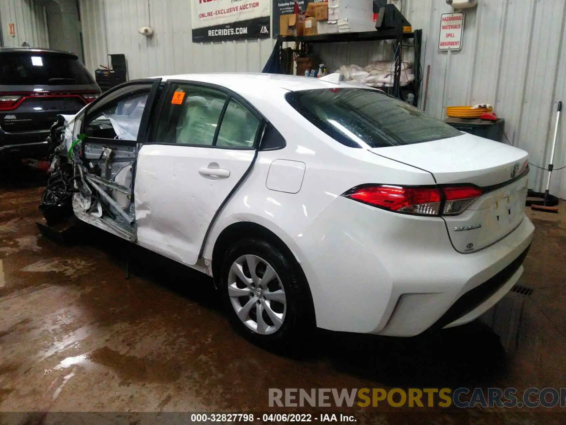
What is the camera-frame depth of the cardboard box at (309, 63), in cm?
602.7
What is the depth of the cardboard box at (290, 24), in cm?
571.7
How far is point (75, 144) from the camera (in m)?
3.508
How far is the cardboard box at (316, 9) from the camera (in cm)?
534.8
